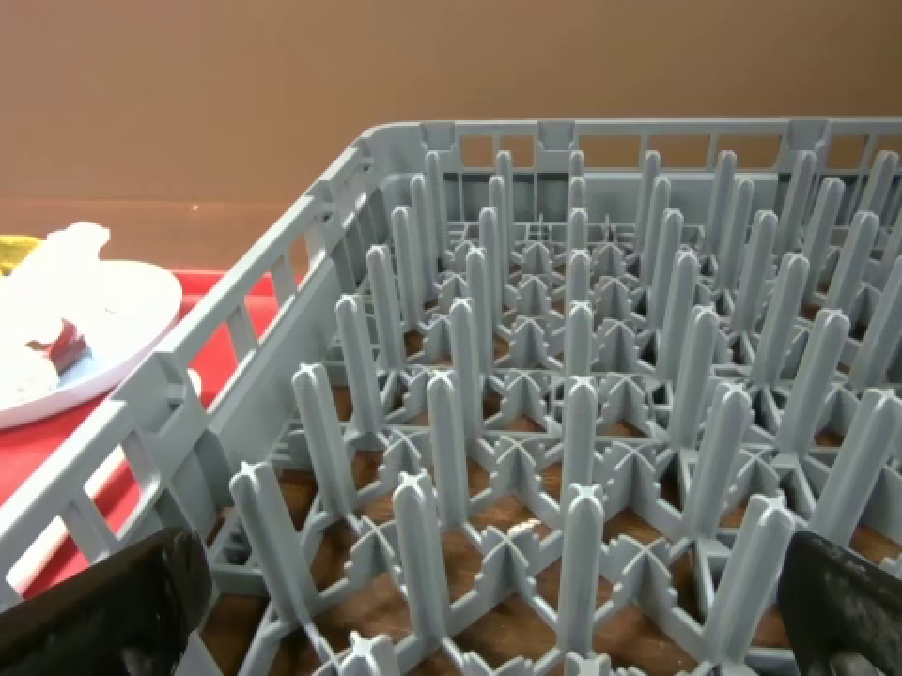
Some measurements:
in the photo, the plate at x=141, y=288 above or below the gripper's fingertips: above
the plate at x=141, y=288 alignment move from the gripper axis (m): left: 0.252 and down: 0.079
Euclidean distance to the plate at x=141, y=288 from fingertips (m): 0.429
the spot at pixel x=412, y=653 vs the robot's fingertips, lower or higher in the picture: lower
